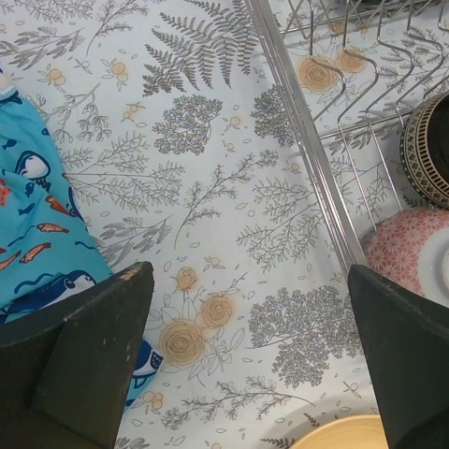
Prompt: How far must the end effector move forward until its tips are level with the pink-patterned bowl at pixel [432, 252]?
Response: 8.2cm

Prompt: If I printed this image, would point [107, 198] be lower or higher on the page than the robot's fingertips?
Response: higher

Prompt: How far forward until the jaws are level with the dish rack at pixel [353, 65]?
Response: 28.5cm

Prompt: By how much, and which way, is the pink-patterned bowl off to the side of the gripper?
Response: 13.7cm to the right

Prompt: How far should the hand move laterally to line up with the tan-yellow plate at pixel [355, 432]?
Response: 8.9cm to the right

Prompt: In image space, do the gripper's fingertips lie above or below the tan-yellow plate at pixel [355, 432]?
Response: above

